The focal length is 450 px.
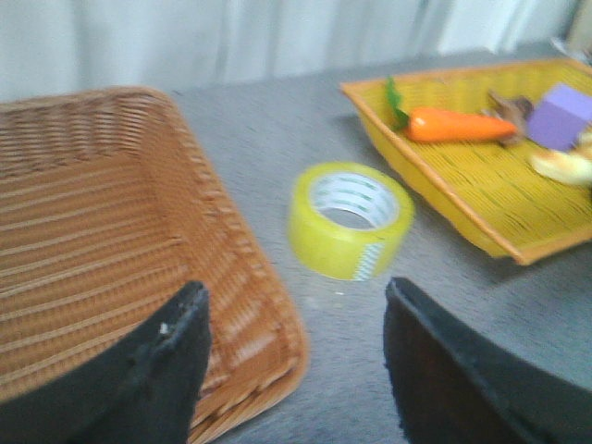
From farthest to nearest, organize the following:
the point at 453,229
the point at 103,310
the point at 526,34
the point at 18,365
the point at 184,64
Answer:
the point at 526,34
the point at 184,64
the point at 453,229
the point at 103,310
the point at 18,365

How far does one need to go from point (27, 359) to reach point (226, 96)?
0.387 meters

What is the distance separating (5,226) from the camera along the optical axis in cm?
36.9

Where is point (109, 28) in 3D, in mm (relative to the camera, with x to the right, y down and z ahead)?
(-208, -194, 512)

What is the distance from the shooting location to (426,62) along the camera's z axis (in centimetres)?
77.8

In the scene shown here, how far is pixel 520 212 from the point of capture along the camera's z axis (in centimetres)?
49.5

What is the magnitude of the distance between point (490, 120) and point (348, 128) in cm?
17.1

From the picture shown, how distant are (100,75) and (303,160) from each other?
26.1 cm

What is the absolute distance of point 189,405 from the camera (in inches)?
3.85

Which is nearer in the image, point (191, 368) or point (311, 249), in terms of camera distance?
point (191, 368)

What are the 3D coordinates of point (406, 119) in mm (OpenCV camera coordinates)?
(131, -99, 543)

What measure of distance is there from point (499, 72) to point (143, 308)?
21.31 inches

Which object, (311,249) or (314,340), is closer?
(314,340)

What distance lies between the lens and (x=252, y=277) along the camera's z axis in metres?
0.310

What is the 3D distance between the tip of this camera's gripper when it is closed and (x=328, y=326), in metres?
0.256

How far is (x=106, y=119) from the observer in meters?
0.441

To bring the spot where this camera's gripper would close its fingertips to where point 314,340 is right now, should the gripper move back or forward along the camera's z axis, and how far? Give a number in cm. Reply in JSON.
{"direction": "forward", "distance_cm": 23.4}

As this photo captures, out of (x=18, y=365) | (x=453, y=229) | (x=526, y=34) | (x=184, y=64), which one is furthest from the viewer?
(x=526, y=34)

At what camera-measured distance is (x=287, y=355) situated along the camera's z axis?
0.876ft

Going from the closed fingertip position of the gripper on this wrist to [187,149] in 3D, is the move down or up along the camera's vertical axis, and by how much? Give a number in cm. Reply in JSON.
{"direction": "up", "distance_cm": 7.9}

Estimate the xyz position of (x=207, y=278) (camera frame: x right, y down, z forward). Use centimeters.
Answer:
(-6.8, 5.8, 34.8)

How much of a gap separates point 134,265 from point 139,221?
4.7cm

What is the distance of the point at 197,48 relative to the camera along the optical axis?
0.565 meters

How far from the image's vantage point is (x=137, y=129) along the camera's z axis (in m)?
0.452

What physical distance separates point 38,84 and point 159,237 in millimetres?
269

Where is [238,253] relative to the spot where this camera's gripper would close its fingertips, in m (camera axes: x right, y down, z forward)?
(-0.041, 0.003, 0.208)

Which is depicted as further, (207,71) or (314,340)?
(207,71)
